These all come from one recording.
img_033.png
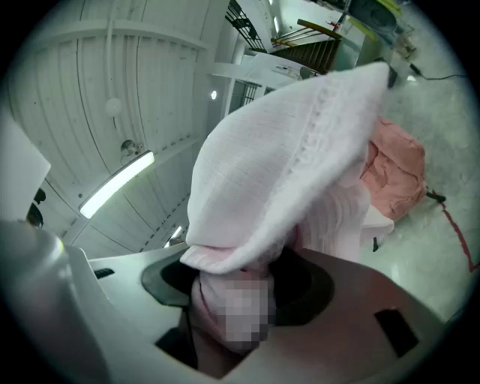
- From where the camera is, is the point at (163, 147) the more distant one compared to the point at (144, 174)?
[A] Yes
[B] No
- A
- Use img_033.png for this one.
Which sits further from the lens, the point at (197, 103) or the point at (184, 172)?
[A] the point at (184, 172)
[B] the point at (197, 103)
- A
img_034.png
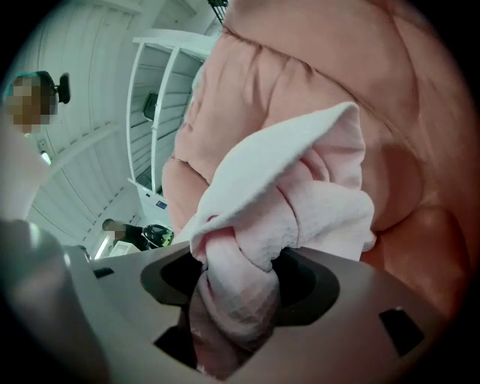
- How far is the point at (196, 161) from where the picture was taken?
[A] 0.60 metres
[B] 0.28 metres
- B
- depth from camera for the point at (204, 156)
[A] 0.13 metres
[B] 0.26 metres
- B
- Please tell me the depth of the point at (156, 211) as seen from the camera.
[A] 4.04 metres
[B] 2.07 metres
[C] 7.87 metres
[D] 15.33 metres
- A
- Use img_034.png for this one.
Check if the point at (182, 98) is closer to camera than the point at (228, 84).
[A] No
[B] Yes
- A
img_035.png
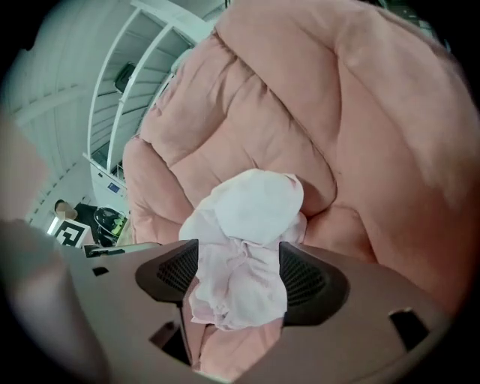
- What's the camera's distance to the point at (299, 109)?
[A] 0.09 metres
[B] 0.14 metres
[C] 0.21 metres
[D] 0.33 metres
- B
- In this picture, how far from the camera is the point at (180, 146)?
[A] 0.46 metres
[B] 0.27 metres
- B
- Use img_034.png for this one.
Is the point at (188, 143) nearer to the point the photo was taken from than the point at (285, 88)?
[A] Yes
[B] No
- B
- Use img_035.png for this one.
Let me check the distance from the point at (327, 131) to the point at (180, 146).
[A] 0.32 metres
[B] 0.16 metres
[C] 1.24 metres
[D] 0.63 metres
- A
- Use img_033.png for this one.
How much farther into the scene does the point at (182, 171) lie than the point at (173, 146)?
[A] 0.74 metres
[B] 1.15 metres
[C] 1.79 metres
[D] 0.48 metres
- A
